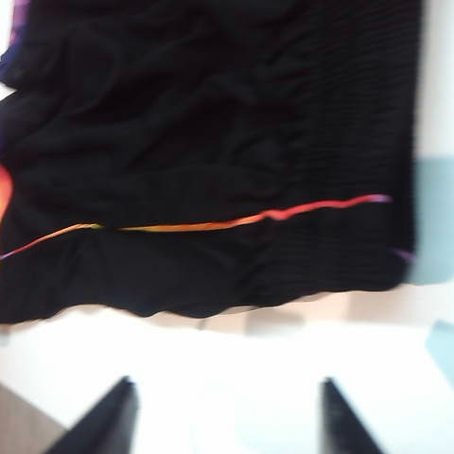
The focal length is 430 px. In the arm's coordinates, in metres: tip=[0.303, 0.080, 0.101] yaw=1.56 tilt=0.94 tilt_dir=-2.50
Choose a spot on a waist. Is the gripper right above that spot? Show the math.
Waist: pixel (359, 142)
Going straight down, the gripper lands at: (384, 356)
Offset right in the picture ≈ 0.006 m, after correcting for the viewing angle (in raw pixels, the point is left of the landing spot)
Offset up in the picture ≈ 0.070 m
Picture right, in the arm's axes = (cos(yaw), sin(yaw)) = (cos(1.56), sin(1.56)) = (0.011, 1.000)
Picture up, in the arm's axes = (-sin(yaw), cos(yaw)) = (-1.000, 0.011)
Move = offset right · picture right + offset up · picture up = 0.006 · (0.011, 1.000) + 0.070 · (-1.000, 0.011) = (-0.070, 0.007) m
Target = tip + move = (0.303, 0.080) + (-0.070, 0.007) = (0.233, 0.087) m
Distance to move = √((-0.070)² + 0.007²) = 0.070 m
Lined up (within 0.02 m)? 0.070 ≥ 0.02, so no
